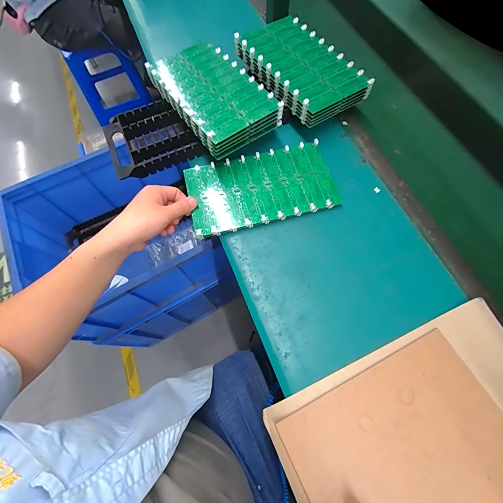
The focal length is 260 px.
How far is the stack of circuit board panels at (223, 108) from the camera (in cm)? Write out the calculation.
Endpoints: (181, 50), (257, 139)
True span ≈ 21.2 cm
Apparent span = sqrt((257 - 181)^2 + (139 - 50)^2) = 117 px
Depth = focal length * true span / apparent span = 260 * 21.2 / 117 = 47.1 cm
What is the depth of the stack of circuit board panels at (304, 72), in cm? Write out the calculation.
Endpoints: (234, 34), (374, 82)
True span ≈ 28.4 cm
Apparent span = sqrt((374 - 234)^2 + (82 - 34)^2) = 148 px
Depth = focal length * true span / apparent span = 260 * 28.4 / 148 = 49.9 cm
